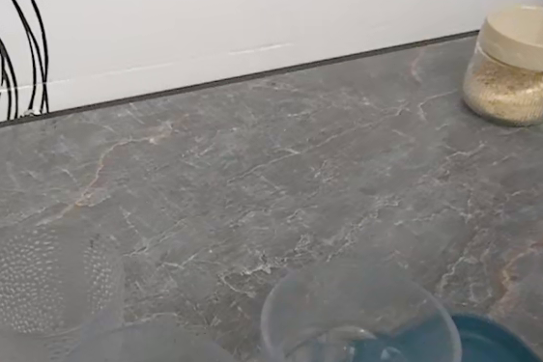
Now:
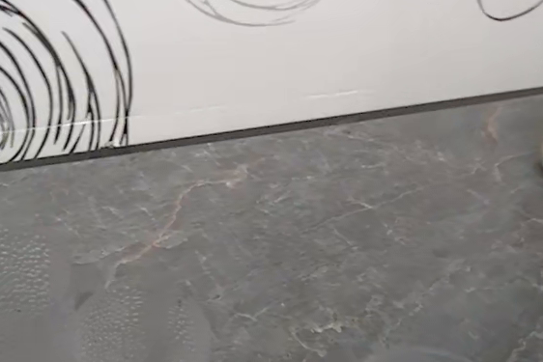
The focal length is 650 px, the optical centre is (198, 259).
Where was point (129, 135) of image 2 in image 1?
[49, 102]
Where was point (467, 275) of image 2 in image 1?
[395, 209]
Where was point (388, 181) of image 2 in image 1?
[314, 127]
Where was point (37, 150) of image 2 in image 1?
out of view
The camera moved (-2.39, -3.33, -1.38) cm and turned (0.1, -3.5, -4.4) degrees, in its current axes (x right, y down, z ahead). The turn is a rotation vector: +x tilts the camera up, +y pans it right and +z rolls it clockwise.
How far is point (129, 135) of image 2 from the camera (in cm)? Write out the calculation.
Match in image 1: (49, 102)
Lens distortion: small, but non-square pixels can throw off triangulation
Depth ≈ 62.7 cm
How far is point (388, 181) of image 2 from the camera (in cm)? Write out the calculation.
Match in image 1: (314, 127)
Lens distortion: small, but non-square pixels can throw off triangulation
Depth ≈ 57.1 cm
